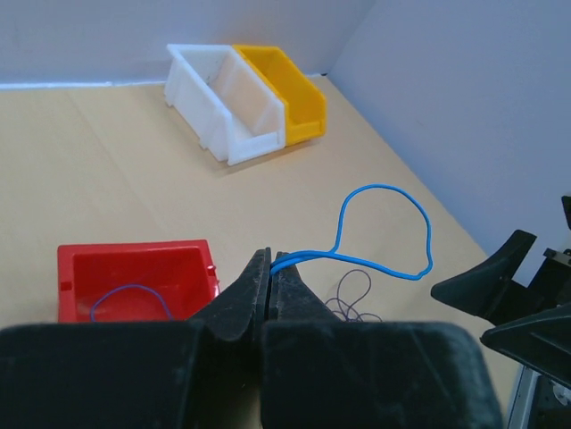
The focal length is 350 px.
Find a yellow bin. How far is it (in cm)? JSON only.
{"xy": [304, 102], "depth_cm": 64.0}
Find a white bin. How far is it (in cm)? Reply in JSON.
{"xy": [244, 98], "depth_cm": 56.4}
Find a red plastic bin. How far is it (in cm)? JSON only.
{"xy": [177, 268], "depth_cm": 33.4}
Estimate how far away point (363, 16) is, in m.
0.778
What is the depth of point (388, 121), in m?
0.831
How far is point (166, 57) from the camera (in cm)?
52.4
